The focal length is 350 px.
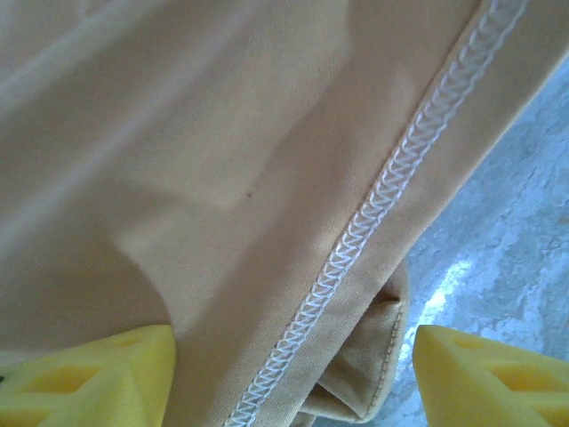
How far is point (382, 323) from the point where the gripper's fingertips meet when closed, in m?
0.03

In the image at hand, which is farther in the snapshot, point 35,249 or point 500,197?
point 500,197

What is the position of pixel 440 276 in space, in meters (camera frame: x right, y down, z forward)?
(0.057, 0.023, 0.131)

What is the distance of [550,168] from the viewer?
146 millimetres

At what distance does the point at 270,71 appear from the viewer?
0.08m

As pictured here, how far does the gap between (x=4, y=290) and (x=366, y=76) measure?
0.10 meters

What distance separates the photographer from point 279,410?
9.5 centimetres

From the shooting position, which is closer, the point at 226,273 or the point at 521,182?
the point at 226,273

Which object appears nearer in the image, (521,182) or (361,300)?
(361,300)

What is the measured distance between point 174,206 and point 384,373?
7.7cm

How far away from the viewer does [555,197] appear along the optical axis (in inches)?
5.63

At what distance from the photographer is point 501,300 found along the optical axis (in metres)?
0.13

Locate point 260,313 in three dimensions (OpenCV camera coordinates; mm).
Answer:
(-7, 26, 90)

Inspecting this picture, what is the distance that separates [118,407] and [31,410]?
0.01m

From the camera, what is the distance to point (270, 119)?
0.09 m

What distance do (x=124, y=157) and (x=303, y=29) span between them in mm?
54

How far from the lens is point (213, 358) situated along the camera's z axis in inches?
3.63

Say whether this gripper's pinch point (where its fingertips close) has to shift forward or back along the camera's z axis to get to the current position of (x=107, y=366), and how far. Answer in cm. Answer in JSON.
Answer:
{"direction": "back", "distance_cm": 2.4}

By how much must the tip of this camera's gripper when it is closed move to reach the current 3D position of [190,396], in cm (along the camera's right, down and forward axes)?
(-2.8, 1.4, 0.1)

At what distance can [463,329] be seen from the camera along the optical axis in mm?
128

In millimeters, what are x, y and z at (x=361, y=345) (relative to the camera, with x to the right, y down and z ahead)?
(22, 39, 104)

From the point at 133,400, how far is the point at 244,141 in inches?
2.46

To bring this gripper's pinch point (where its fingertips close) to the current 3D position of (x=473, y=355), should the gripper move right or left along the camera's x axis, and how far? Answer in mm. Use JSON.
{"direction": "right", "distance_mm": 37}

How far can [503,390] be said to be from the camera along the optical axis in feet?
0.20

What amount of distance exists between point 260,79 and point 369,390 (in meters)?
0.09
